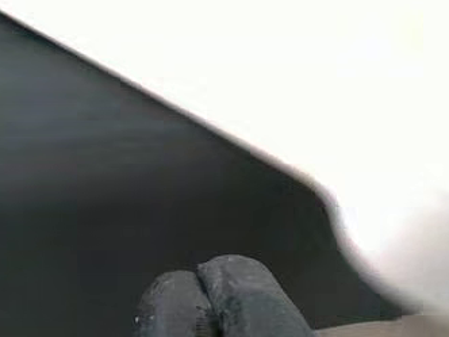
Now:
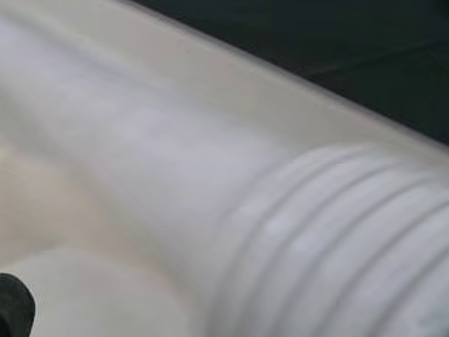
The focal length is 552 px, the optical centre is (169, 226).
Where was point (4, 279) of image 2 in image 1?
on the gripper
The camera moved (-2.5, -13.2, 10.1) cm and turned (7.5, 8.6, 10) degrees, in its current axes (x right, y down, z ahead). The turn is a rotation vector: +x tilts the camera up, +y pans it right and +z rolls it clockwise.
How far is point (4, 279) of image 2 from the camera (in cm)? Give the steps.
Same point in image 1: it moves with the camera, so can't triangulate
Depth: about 9.6 cm
